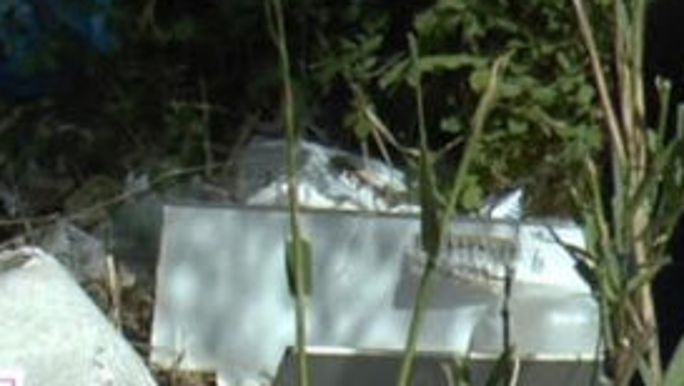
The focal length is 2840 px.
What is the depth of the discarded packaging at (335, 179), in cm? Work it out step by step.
Edges: (232, 174), (409, 185)
Physical size ≈ 25.0 cm
Apparent size = √((409 − 232)² + (185 − 174)²) = 177 px
Distance from the camera = focal length × physical size ÷ apparent size = 2840 × 25.0 ÷ 177 = 401.1 cm
